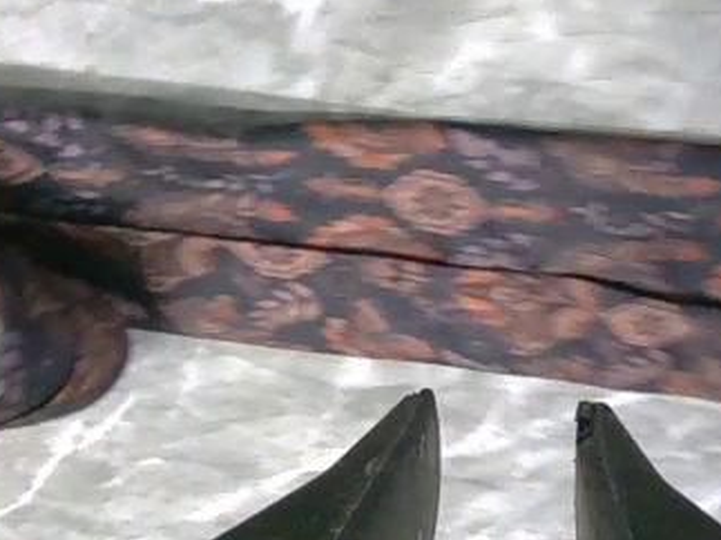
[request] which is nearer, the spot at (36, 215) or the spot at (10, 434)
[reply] spot at (36, 215)
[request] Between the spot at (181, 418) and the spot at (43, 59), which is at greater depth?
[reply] spot at (181, 418)
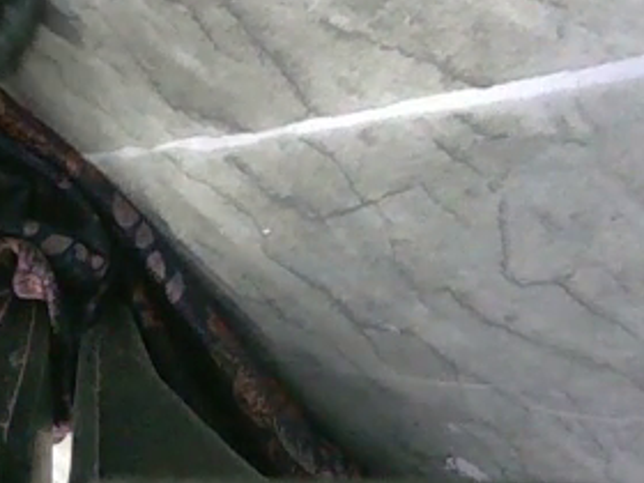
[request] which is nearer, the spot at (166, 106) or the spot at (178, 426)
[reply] spot at (178, 426)
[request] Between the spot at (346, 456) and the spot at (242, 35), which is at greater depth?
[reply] spot at (346, 456)
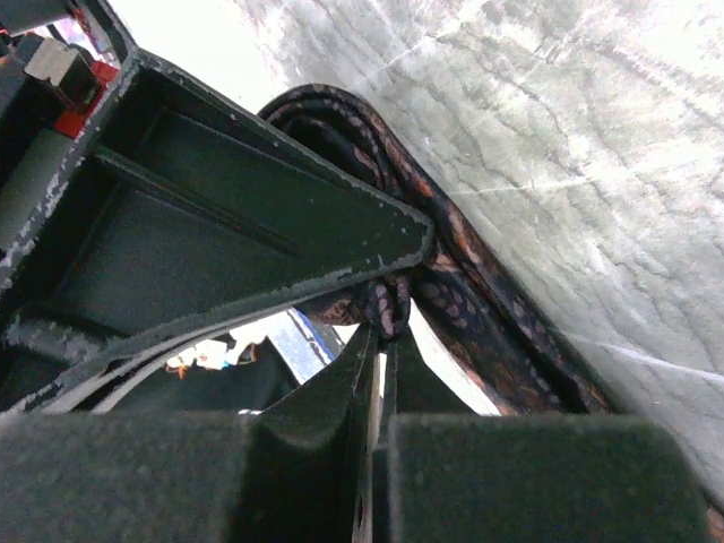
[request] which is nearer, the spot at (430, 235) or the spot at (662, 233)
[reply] spot at (662, 233)
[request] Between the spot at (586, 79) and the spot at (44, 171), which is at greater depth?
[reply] spot at (44, 171)
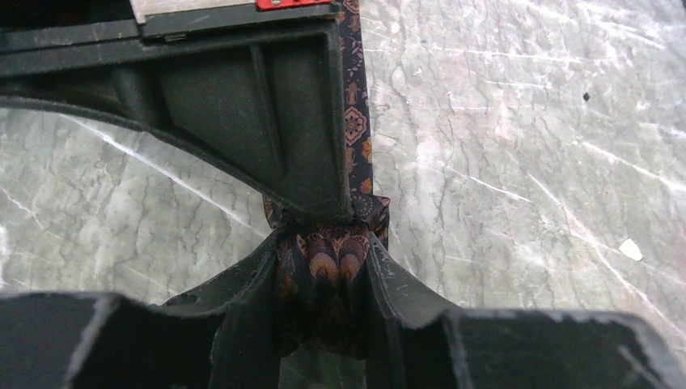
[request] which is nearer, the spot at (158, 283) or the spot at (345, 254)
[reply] spot at (345, 254)
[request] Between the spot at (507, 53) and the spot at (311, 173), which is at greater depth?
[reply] spot at (507, 53)
